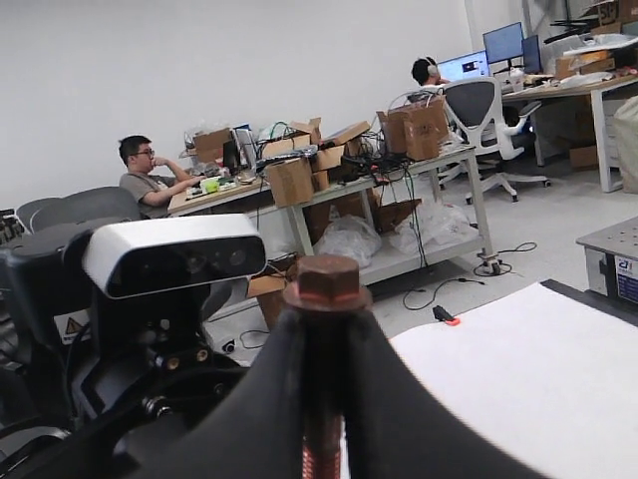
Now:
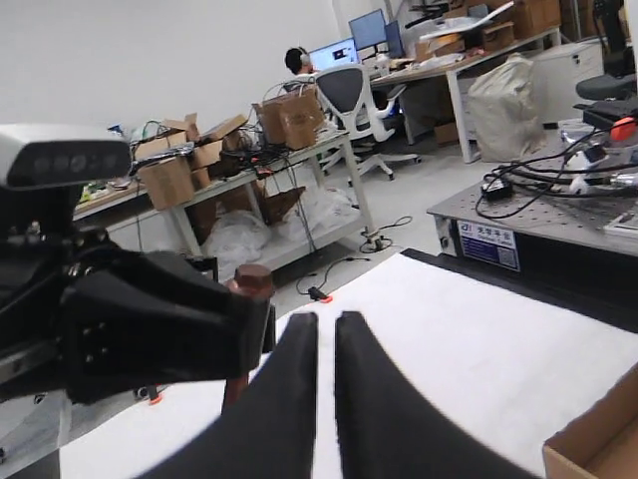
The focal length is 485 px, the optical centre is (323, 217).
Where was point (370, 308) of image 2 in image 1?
[504, 339]
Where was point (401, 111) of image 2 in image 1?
[531, 129]
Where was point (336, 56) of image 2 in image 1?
[465, 68]
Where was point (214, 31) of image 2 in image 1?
[346, 40]
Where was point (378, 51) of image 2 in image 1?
[512, 65]
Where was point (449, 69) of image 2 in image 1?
[594, 88]
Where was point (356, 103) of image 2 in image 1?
[484, 117]
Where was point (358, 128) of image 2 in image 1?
[483, 143]
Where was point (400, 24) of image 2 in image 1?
[539, 39]
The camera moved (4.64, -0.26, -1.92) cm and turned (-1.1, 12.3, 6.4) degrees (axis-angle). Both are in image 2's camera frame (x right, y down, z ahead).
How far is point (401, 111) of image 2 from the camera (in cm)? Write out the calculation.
Same point in image 1: (531, 129)
Lens distortion: small
With the camera's turn undone = (531, 129) rotated by (1.1, -12.3, -6.4) degrees = (407, 109)
Shift in x = 407 - 401 = 6 px, too small to triangulate
Depth by eye ≈ 419.8 cm
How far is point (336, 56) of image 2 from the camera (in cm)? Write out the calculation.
Same point in image 1: (465, 68)
Lens distortion: small
With the camera's turn undone = (465, 68) rotated by (1.1, -12.3, -6.4) degrees = (341, 54)
Shift in x = 341 - 336 = 5 px, too small to triangulate
Depth by eye ≈ 474.4 cm
